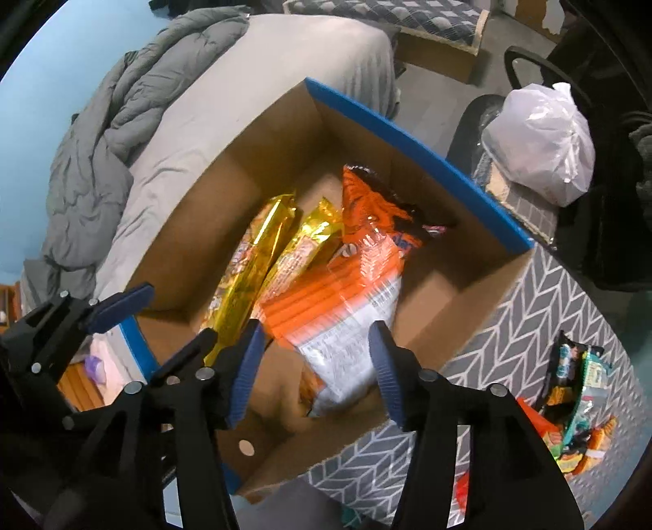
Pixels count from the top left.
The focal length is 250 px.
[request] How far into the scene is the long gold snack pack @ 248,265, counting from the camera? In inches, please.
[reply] Around 8.8 inches.
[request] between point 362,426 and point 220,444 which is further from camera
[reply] Point 220,444.
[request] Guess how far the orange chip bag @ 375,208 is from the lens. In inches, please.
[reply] Around 6.8 inches.
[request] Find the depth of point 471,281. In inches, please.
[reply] Around 7.9 inches.
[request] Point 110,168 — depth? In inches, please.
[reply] Around 27.1 inches.
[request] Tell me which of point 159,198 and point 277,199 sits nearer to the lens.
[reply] Point 277,199.
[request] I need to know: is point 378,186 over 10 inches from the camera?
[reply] No.
